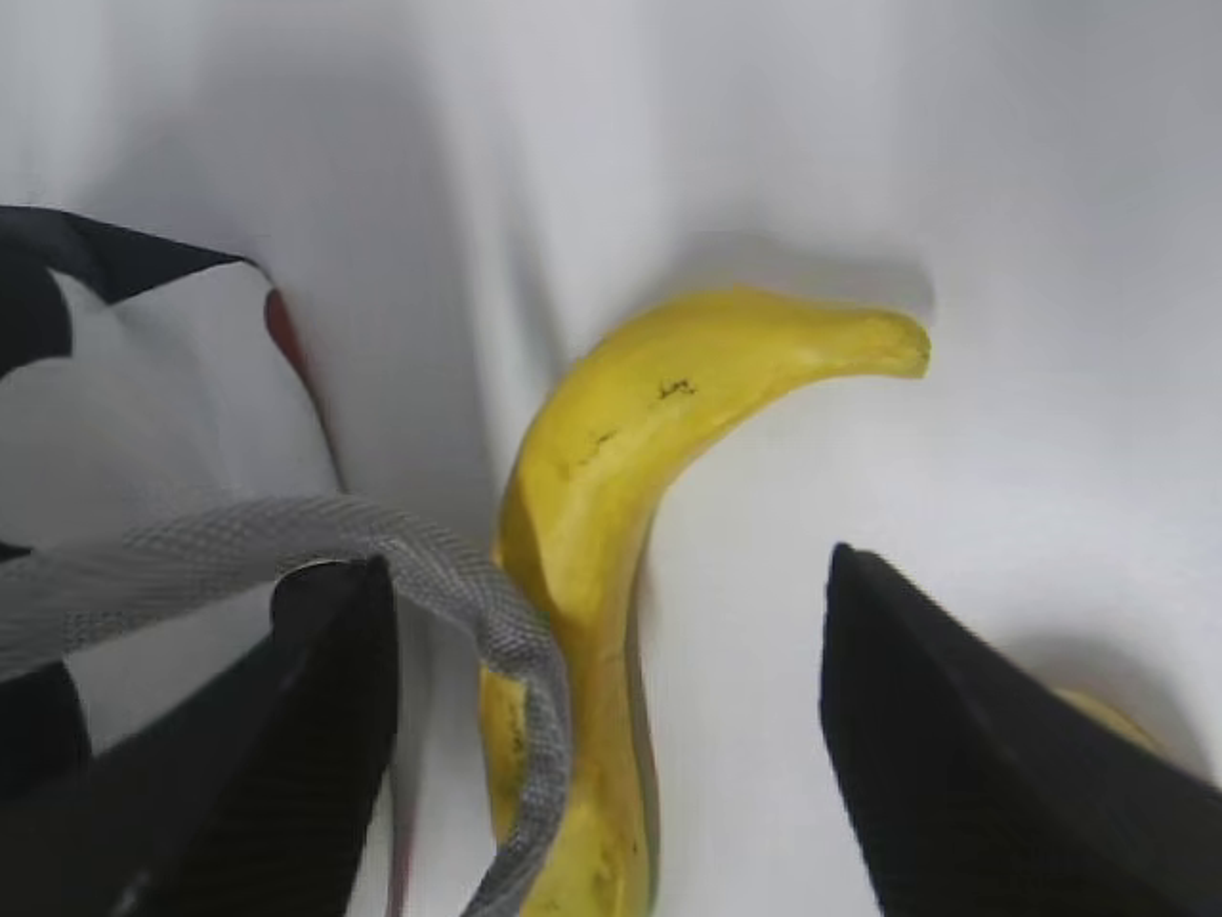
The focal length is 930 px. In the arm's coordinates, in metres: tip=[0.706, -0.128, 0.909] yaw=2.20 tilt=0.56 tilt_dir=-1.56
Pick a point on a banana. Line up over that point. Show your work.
Banana: at (640, 449)
Where the gripper would land: (818, 475)
Gap right in the image ≈ -0.033 m
Gap up in the image ≈ 0.009 m
Image right, in the arm's axes = (cos(yaw), sin(yaw)) = (cos(2.20), sin(2.20)) = (-0.589, 0.808)
Image up, in the arm's axes = (-sin(yaw), cos(yaw)) = (-0.808, -0.589)
Move = gap right × image right + gap up × image up = -0.033 × (-0.589, 0.808) + 0.009 × (-0.808, -0.589) = (0.012, -0.032) m
New position = tip + move = (0.706, -0.128) + (0.012, -0.032) = (0.718, -0.160) m
Distance to move = √(0.012² + (-0.032)²) = 0.034 m
Lined up to begin with (within 0.02 m)? 0.034 ≥ 0.02, so no
